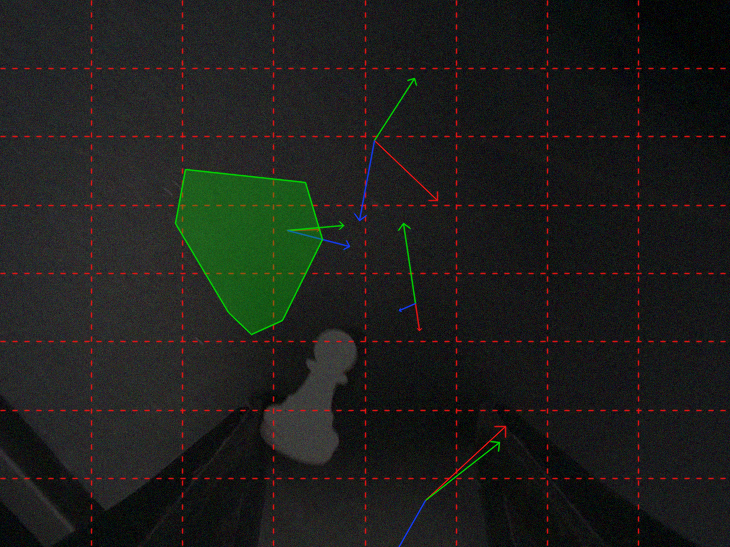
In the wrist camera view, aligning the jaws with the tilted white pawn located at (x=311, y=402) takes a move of 1.3 cm to the left and 0.7 cm up.
